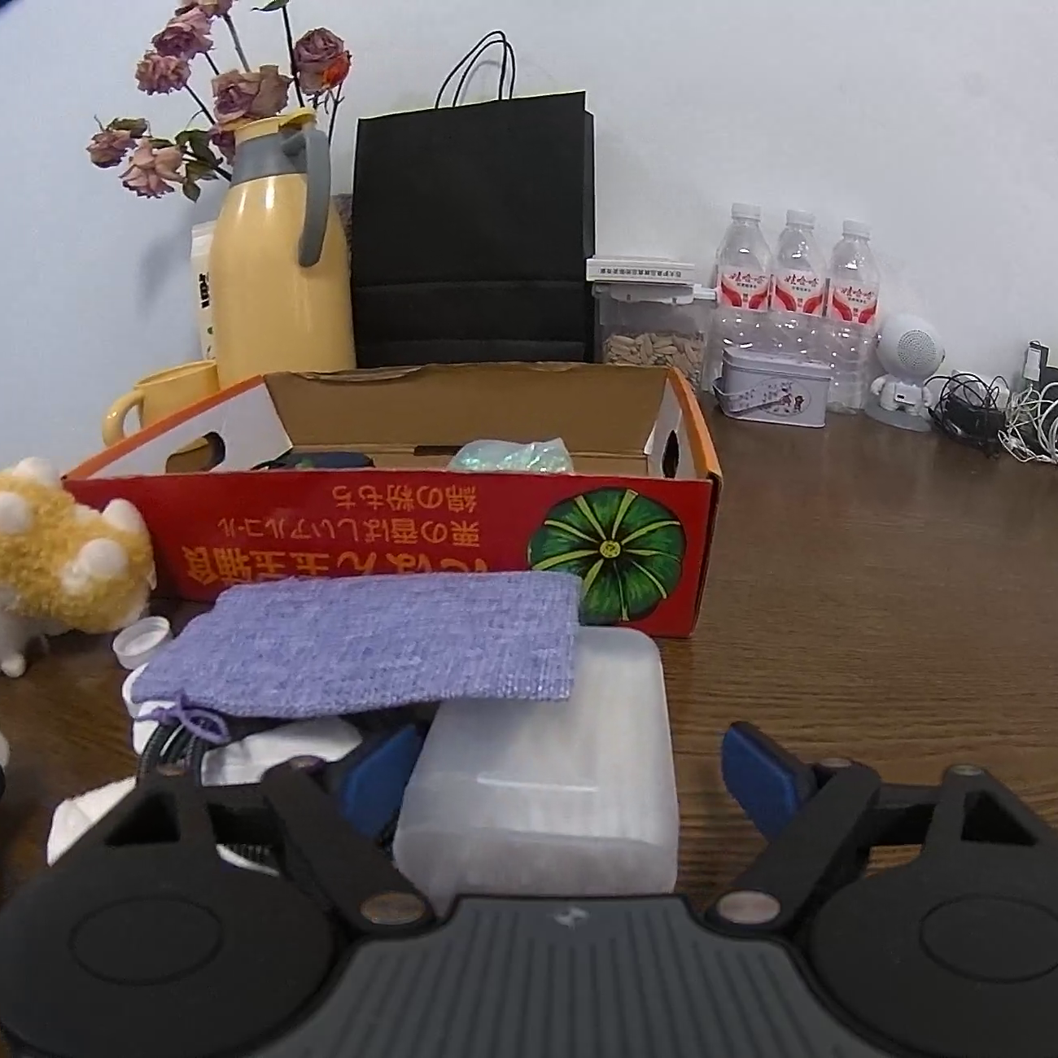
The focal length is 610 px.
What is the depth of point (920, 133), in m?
0.47
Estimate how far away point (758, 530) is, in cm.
34.4
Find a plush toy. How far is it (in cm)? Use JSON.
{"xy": [76, 585], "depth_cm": 19.0}
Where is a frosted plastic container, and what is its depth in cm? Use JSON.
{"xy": [524, 798], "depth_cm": 12.6}
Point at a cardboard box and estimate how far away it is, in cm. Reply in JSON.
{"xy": [628, 523], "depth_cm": 22.0}
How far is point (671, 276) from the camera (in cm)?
48.4
